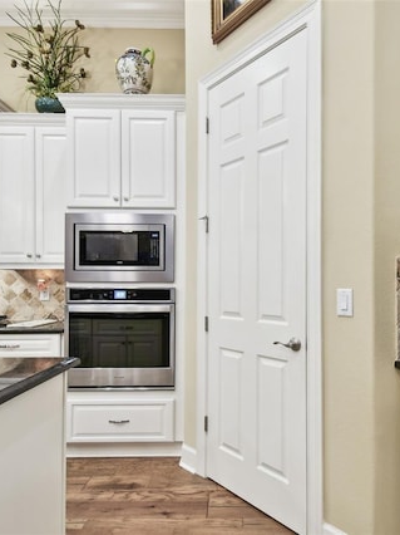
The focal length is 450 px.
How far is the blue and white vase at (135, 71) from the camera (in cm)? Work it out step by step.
Opposite edges: (135, 47), (135, 94)
Real span ≈ 33.2 cm
Span in the image = 94 − 47 = 47 px
Distance from the camera = focal length × real span / span in the image = 450 × 33.2 / 47 = 317.9 cm
